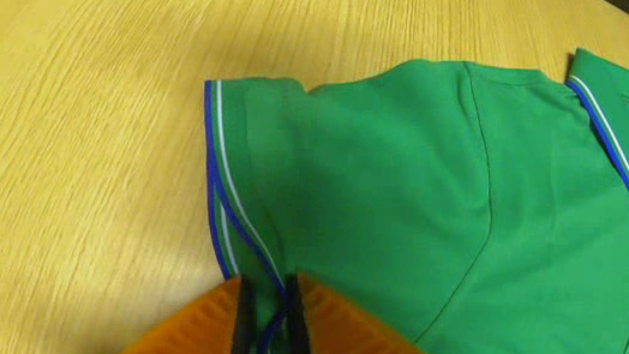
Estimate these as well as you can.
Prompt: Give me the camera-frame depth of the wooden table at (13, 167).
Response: It's 136 mm away.

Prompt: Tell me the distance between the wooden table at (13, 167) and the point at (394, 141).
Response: I get 174 mm.

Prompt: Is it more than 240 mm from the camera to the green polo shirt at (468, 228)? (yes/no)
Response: No

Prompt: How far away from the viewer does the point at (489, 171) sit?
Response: I'd say 170 mm.

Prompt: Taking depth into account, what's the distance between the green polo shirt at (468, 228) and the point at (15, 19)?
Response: roughly 275 mm

